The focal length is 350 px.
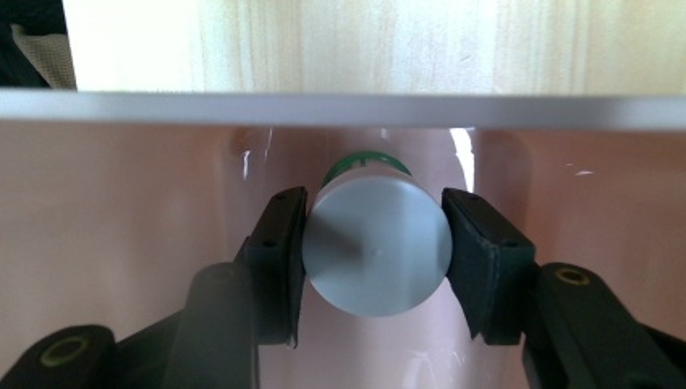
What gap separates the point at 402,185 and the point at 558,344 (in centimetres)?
4.4

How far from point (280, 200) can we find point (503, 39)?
0.12 meters

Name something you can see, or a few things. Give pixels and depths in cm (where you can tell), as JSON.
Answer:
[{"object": "pale grey cylinder", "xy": [379, 271], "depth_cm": 9.0}, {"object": "pink wall", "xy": [120, 243]}]

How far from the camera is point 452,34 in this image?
0.15 metres

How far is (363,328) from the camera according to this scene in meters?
0.18

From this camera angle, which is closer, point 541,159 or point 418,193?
point 418,193

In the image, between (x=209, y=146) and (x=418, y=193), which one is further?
(x=209, y=146)

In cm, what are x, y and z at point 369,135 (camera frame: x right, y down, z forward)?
(1.2, -2.6, 15.8)

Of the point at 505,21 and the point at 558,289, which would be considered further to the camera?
the point at 505,21

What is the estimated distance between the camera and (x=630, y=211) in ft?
0.51

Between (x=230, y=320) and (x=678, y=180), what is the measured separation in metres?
0.19

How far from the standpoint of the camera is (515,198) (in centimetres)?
15.8

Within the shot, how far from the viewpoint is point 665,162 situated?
14.9 centimetres

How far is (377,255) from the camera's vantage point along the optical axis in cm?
8.9

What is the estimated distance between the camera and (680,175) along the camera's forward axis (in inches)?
5.91

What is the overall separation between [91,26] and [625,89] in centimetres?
23.8

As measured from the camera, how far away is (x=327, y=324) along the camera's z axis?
0.594 ft

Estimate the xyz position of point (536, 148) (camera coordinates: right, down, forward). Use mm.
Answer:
(85, -20, 153)
